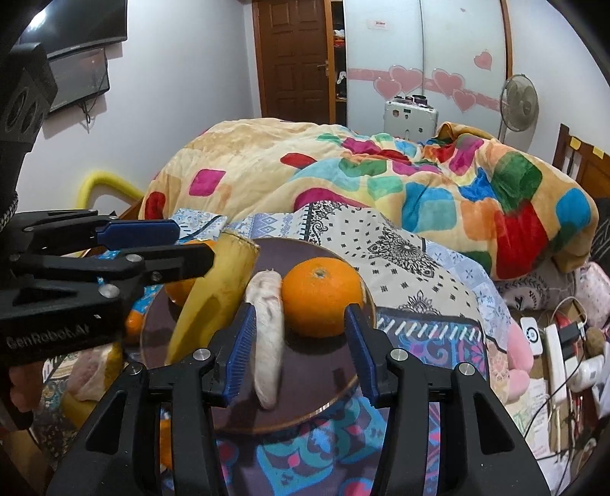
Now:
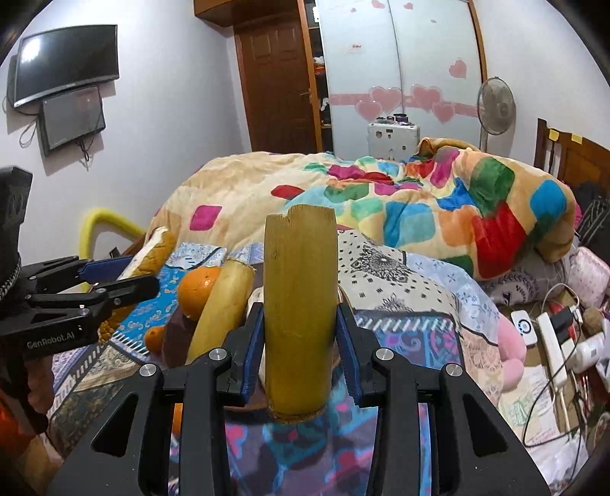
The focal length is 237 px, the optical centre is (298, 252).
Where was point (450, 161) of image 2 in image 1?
[473, 149]
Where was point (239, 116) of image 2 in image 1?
[251, 84]
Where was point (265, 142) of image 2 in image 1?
[276, 111]
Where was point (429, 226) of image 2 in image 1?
[450, 215]
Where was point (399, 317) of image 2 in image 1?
[426, 320]
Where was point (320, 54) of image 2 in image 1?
[341, 27]
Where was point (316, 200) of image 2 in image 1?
[330, 172]
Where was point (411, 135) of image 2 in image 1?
[429, 118]
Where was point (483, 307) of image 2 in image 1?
[497, 310]
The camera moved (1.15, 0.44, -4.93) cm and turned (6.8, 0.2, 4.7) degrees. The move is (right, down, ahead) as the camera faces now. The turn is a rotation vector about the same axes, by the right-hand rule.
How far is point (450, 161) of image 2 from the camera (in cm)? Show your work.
Match in image 1: (473, 149)
Lens distortion: too large to triangulate
Depth by eye ≈ 59.4 cm
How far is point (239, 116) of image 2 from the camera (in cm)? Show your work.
Match in image 1: (251, 84)
Lens distortion: too large to triangulate
Depth by eye ≈ 239.1 cm
